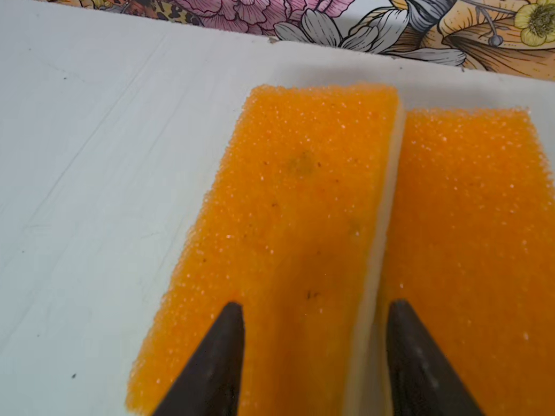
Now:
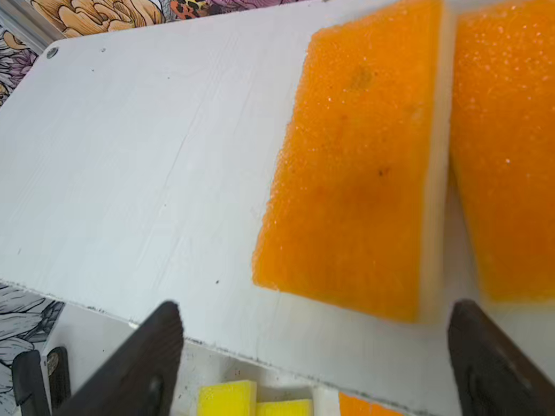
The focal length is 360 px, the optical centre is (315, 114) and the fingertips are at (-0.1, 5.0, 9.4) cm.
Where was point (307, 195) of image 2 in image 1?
[217, 298]
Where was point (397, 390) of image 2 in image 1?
out of view
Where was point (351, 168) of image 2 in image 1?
[275, 278]
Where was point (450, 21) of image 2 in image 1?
[401, 121]
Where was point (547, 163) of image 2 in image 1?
[472, 306]
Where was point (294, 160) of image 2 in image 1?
[207, 245]
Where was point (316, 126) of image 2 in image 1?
[240, 207]
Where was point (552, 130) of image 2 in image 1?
[481, 269]
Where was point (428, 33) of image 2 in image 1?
[381, 138]
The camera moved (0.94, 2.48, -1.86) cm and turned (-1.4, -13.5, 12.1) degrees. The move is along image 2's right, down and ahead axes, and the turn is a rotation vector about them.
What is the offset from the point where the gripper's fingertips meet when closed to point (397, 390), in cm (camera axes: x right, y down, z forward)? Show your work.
Same point in image 1: out of view, so can't triangulate
Depth by eye ≈ 11.6 cm
Right of the camera ≈ 2.7 cm
Down from the camera ≈ 8.3 cm
From the fingertips = (right, down, depth) - fingertips = (2.7, 8.3, 11.6) - (-0.1, 5.0, 9.4) = (2.8, 3.3, 2.2) cm
Between the fingers? no
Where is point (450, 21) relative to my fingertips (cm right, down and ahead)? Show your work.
Same point in image 1: (401, 121)
Lens distortion: small, but non-square pixels can throw off triangulation
Depth by eye ≈ 15.9 cm
Right of the camera ≈ 6.0 cm
Down from the camera ≈ -3.9 cm
From the fingertips = (right, down, depth) - fingertips = (6.0, -3.9, 15.9) - (-0.1, 5.0, 9.4) = (6.1, -8.9, 6.5) cm
Between the fingers? no
